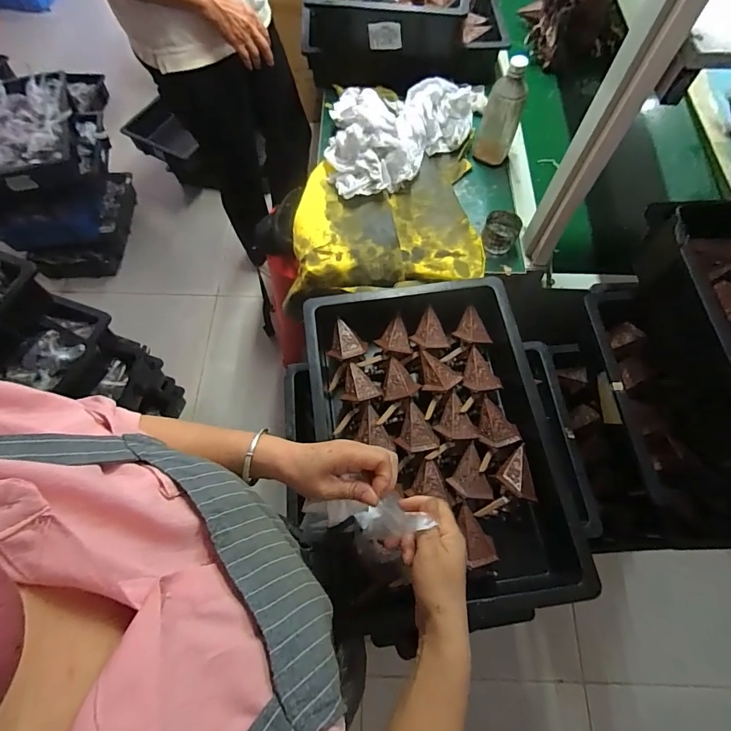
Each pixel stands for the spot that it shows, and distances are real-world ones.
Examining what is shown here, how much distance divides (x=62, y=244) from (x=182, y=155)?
531 mm

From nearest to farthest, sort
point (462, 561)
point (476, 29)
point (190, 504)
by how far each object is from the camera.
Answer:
point (190, 504) → point (462, 561) → point (476, 29)

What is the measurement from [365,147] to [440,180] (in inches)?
6.59

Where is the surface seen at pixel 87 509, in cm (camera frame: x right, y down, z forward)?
(-15.5, 8.0, 22.9)

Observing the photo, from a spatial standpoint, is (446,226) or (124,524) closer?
(124,524)

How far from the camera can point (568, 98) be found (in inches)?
41.53

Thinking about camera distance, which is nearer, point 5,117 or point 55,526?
point 55,526

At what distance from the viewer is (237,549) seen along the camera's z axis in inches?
10.77

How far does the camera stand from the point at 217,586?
0.826 ft

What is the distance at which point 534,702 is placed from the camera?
1.368 m

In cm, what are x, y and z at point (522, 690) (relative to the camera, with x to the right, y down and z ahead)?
(54.1, 112.2, 141.5)

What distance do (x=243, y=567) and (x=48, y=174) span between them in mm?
1475

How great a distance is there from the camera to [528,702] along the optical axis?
1.373m

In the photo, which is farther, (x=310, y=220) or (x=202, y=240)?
(x=202, y=240)

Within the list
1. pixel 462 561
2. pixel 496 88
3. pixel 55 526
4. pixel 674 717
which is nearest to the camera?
pixel 55 526

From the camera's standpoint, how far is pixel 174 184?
173.6cm

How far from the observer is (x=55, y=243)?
4.713 feet

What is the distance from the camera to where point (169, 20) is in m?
0.777

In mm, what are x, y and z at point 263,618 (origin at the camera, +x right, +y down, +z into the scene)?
(-61, 151, 245)

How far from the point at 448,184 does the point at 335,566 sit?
0.721m

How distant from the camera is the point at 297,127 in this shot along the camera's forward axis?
59.16 inches

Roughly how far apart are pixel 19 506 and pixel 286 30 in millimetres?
1985

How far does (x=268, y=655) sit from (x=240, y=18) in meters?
1.003
